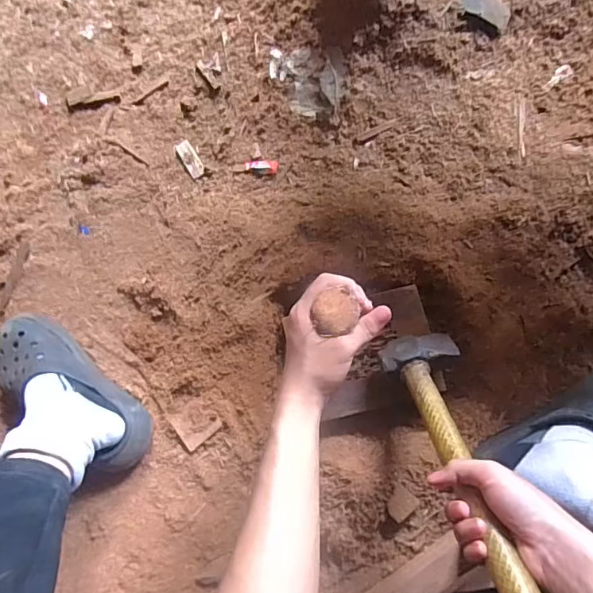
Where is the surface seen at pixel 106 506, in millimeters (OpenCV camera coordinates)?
(-251, 279, 629)

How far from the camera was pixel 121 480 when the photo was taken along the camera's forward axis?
632 millimetres

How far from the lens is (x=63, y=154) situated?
0.740 m

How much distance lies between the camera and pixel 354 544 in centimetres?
58.6

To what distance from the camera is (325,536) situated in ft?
1.926

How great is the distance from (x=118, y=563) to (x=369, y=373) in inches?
16.01

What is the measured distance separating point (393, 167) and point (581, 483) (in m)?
0.442

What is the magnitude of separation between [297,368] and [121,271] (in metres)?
0.401

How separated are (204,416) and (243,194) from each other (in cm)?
31.3

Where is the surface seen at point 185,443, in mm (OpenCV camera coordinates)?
(-147, 195, 628)

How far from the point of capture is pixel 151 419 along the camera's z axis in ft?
2.114

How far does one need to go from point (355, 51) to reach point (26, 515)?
0.695 metres

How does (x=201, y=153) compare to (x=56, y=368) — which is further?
(x=201, y=153)

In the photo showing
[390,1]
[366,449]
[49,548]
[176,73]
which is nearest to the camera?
[49,548]

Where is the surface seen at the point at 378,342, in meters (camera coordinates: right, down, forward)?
(0.104, 0.058, 0.595)

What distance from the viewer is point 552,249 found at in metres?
0.611

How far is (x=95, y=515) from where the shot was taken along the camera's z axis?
62.7 cm

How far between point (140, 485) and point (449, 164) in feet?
1.995

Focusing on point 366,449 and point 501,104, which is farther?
point 501,104

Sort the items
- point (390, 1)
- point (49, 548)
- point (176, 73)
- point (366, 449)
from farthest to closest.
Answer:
point (176, 73) > point (390, 1) > point (366, 449) > point (49, 548)

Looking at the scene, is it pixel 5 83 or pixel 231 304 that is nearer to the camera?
pixel 231 304

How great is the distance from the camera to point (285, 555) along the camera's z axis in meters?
0.329

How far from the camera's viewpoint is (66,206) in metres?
0.720
